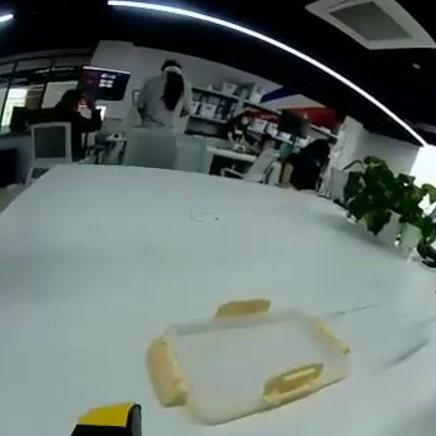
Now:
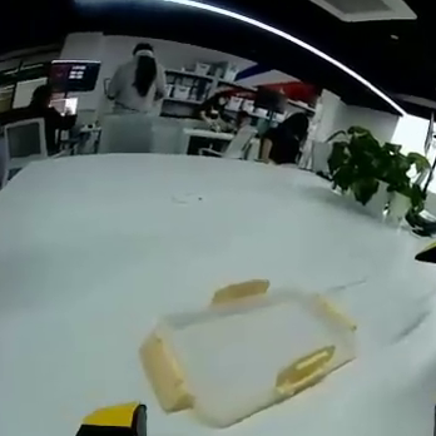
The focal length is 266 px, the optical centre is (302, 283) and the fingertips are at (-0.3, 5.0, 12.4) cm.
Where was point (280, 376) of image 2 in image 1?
[267, 385]
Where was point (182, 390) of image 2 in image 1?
[179, 388]
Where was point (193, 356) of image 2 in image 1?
[193, 360]
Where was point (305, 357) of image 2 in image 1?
[292, 371]
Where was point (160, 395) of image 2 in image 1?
[159, 391]
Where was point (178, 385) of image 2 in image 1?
[176, 384]
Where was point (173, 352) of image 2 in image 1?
[176, 355]
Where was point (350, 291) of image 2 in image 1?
[349, 317]
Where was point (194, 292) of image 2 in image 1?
[201, 304]
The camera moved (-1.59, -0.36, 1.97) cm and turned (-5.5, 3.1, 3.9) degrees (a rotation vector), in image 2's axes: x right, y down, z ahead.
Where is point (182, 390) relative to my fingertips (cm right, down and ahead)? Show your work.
Same point in image 1: (179, 388)
Lens distortion: too large to triangulate
Estimated depth ≈ 15.8 cm
Right of the camera ≈ -8.2 cm
Down from the camera ≈ 7.3 cm
From the fingertips = (right, down, depth) − fingertips = (-8.2, 7.3, 15.8) − (-0.3, 5.0, 12.4) = (-7.9, 2.3, 3.4) cm
Would closing now pinch that exact spot? no
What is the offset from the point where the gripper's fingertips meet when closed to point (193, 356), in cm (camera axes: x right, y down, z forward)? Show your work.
Same point in image 1: (193, 360)
Lens distortion: too large to triangulate
Estimated depth ≈ 19.1 cm
Right of the camera ≈ -8.6 cm
Down from the camera ≈ 5.7 cm
From the fingertips = (right, down, depth) − fingertips = (-8.6, 5.7, 19.1) − (-0.3, 5.0, 12.4) = (-8.3, 0.7, 6.7) cm
Would closing now pinch that exact spot? no
